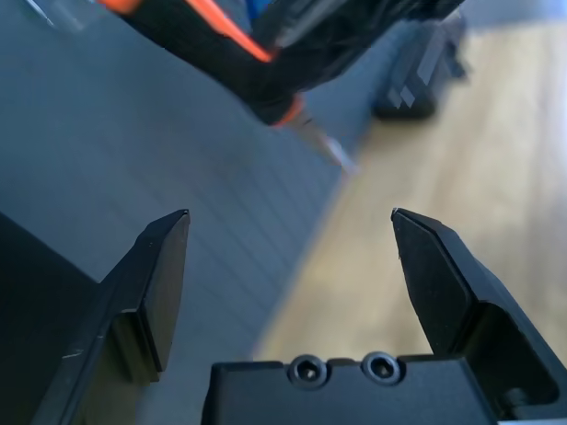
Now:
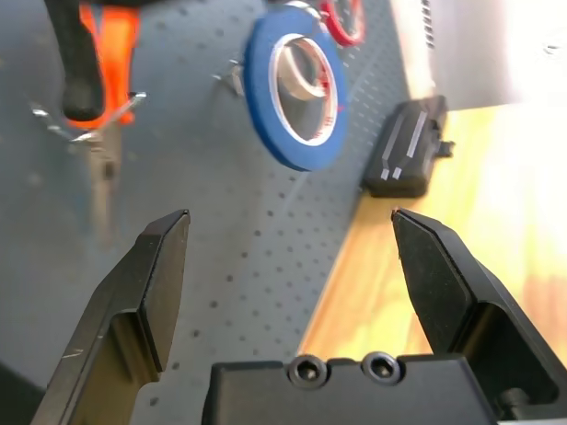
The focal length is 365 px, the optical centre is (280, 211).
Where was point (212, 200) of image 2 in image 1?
[213, 111]
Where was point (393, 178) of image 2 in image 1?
[406, 106]
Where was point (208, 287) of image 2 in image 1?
[210, 199]
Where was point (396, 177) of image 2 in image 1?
[408, 105]
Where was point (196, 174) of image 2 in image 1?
[196, 82]
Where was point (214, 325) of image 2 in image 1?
[216, 237]
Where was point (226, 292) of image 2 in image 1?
[229, 206]
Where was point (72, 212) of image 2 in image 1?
[68, 108]
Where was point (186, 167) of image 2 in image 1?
[185, 74]
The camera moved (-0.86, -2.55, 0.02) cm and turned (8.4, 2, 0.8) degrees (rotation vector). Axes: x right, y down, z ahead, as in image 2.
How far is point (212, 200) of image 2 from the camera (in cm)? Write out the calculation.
In image 1: (213, 111)
Lens distortion: small
With the camera's turn undone = (213, 111) rotated by (-8.4, -2, -0.8) degrees = (201, 167)
Disparity in y = 167 − 200 = -33 px
Pixels from centre = 167 − 211 = -44 px
Depth = (focal length × move down − pixels from centre × move ahead) / disparity = (365 × (-2.55) − (-44) × 0.02) / (-33) = (-930.75 − (-0.88)) / (-33) = -929.87 / (-33) = 28.2 cm
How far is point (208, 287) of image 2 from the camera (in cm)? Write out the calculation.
In image 1: (210, 199)
Lens distortion: small
With the camera's turn undone = (210, 199) rotated by (-8.4, -2, -0.8) degrees = (196, 254)
Disparity in y = 254 − 287 = -33 px
Pixels from centre = 254 − 211 = 43 px
Depth = (focal length × move down − pixels from centre × move ahead) / disparity = (365 × (-2.55) − 43 × 0.02) / (-33) = (-930.75 − 0.86) / (-33) = -931.61 / (-33) = 28.2 cm
